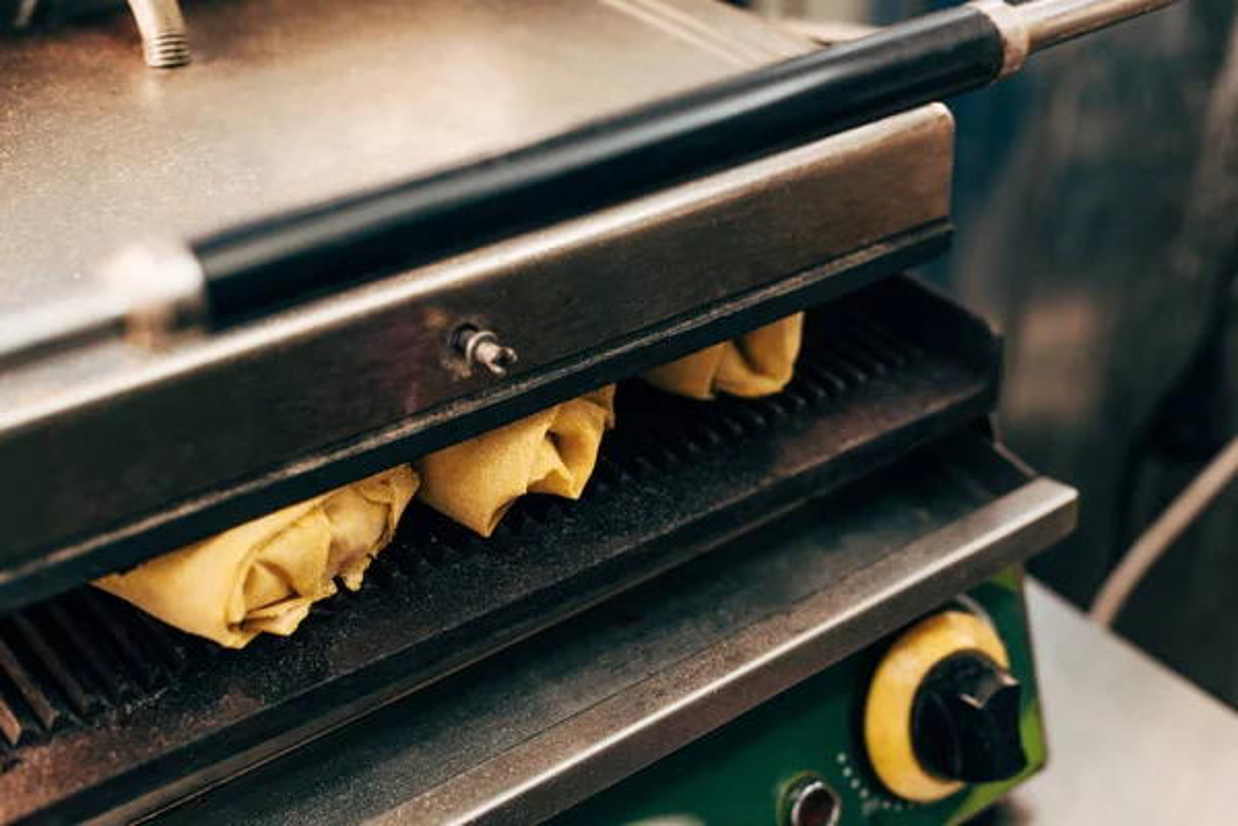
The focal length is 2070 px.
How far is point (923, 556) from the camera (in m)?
0.680
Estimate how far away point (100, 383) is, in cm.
53.1
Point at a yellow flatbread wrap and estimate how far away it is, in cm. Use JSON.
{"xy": [269, 564], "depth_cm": 58.3}
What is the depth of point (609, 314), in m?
0.601
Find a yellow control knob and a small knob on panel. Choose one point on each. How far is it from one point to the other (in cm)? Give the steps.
Yellow control knob: at (943, 709), depth ≈ 68.4 cm
Small knob on panel: at (968, 721), depth ≈ 67.9 cm
Difference across the image ≈ 0.8 cm
Depth difference = 68.4 − 67.9 = 0.5 cm
Straight-line distance = √(difference across the image² + depth difference²) = √(0.8² + 0.5²) = 0.9 cm
